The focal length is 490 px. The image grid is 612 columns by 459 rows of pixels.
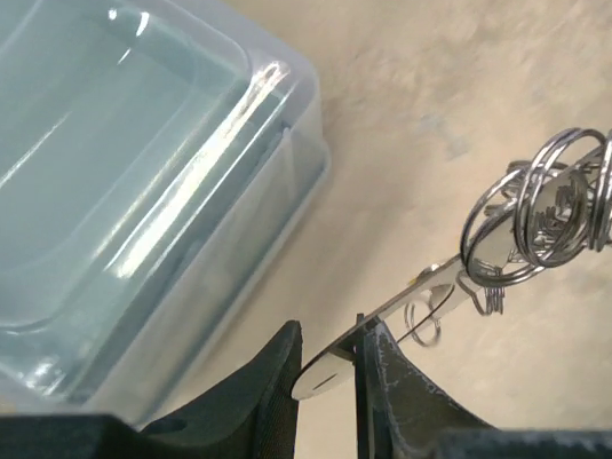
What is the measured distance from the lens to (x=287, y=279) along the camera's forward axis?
417mm

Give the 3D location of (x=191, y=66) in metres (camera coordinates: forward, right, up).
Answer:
(0.222, -0.049, 0.070)

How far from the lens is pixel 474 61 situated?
19.36 inches

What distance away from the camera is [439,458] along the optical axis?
0.031 m

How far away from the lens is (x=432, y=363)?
0.402m

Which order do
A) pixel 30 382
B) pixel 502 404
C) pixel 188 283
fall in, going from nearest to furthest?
1. pixel 30 382
2. pixel 188 283
3. pixel 502 404

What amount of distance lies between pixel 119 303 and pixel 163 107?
0.083m

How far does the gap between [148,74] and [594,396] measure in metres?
0.423

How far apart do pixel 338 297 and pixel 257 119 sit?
0.222 metres

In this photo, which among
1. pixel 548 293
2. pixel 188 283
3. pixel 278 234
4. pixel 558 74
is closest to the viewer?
pixel 188 283

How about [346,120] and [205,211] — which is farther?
[346,120]

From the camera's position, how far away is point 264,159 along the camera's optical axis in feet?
0.786

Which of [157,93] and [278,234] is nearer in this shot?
[157,93]

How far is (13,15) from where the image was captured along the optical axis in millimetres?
230

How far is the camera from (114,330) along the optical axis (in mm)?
207

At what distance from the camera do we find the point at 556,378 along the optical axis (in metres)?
0.402

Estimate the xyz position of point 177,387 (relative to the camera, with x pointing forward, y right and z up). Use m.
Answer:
(0.279, -0.070, -0.088)

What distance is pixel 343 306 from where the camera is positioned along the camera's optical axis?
1.354 feet

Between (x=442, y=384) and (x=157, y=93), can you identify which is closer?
(x=157, y=93)

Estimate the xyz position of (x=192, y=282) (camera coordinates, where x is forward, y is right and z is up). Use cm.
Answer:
(25.0, -5.5, -2.6)

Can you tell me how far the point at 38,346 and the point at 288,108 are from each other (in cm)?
14.1

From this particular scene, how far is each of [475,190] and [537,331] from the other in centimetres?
14.0

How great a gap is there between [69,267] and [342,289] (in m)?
0.255
